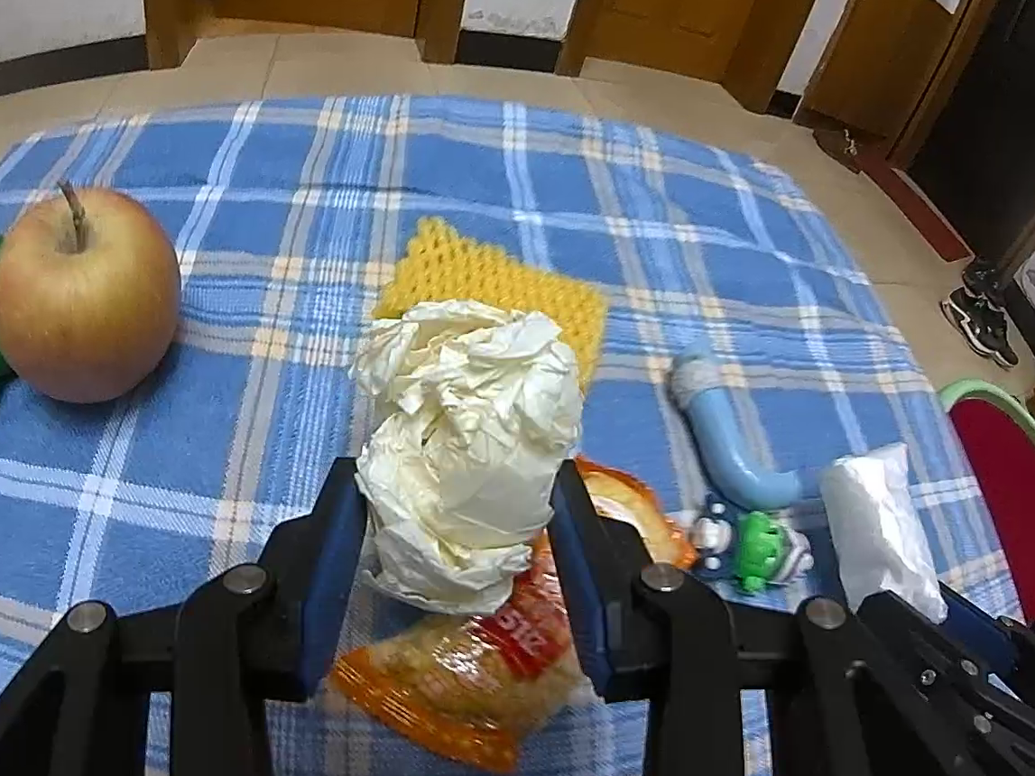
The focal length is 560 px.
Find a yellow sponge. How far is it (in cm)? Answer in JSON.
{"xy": [440, 266], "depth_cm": 20.6}
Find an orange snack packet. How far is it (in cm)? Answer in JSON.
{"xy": [460, 685], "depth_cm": 11.4}
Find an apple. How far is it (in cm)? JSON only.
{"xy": [85, 274], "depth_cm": 13.1}
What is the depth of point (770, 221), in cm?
30.2
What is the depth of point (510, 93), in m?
1.561
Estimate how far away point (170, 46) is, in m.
1.402
